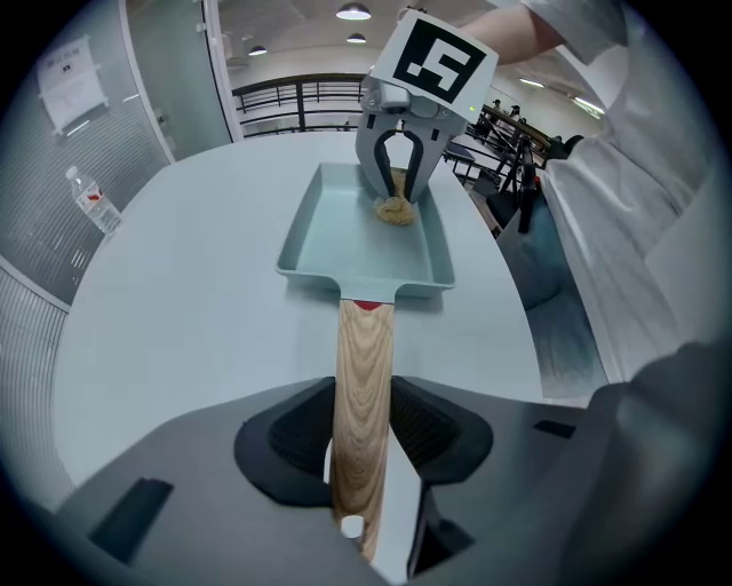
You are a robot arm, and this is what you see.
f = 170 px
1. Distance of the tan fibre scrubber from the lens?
19.8 cm
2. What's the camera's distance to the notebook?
no notebook in this image
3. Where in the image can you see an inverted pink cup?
no inverted pink cup in this image
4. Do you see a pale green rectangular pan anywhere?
yes
